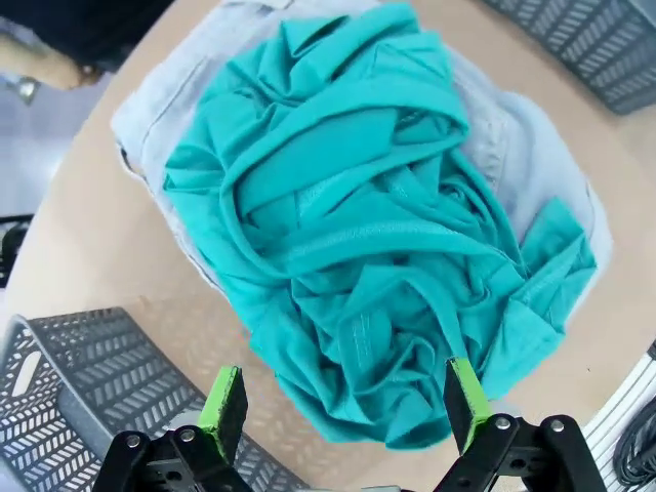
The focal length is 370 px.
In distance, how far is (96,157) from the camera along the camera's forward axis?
32.6 cm

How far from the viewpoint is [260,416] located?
31.4 cm

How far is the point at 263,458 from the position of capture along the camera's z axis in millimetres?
305

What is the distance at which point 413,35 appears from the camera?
160mm

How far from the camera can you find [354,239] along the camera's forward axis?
15.6cm

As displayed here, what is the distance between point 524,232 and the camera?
172 millimetres

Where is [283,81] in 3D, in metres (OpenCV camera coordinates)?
(-0.021, -0.079, 0.167)

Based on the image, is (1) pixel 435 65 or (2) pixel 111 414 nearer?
(1) pixel 435 65

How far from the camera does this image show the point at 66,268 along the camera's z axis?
340 mm

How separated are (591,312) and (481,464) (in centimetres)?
27.5

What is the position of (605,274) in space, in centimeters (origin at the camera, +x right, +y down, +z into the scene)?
(24.4, 2.3, 26.3)

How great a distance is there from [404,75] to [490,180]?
6.9 cm

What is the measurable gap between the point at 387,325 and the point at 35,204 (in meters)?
1.835

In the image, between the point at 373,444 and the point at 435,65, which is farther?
the point at 373,444

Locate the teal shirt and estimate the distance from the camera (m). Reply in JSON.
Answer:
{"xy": [358, 236], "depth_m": 0.156}

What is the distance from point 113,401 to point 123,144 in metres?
0.180

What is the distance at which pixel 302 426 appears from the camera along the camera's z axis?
309mm
